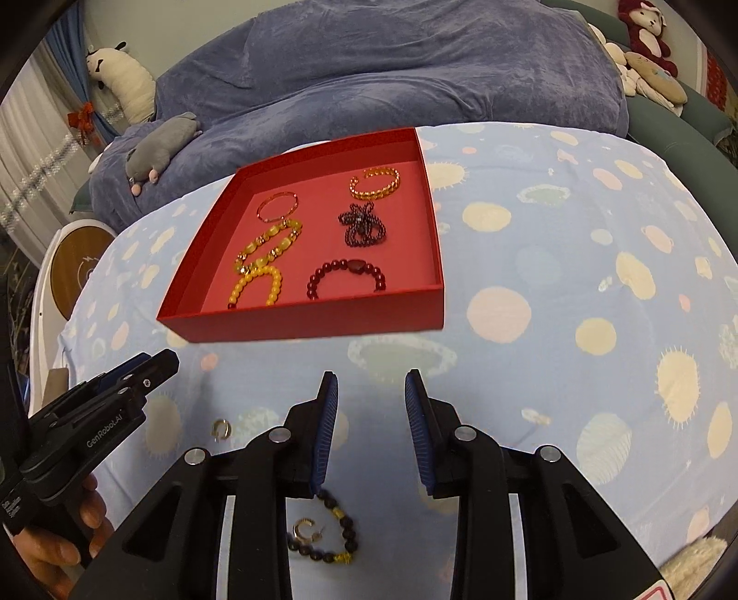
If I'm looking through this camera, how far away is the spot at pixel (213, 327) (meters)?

Approximately 0.206 meters

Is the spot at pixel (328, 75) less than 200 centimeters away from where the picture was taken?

Yes

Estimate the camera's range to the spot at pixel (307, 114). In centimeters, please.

Approximately 71.7 centimeters

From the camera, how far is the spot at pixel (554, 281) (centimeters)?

Approximately 19.2 centimeters

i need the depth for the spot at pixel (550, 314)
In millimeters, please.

Approximately 179 millimeters

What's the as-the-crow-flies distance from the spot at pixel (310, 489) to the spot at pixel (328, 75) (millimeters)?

Approximately 1288 millimeters

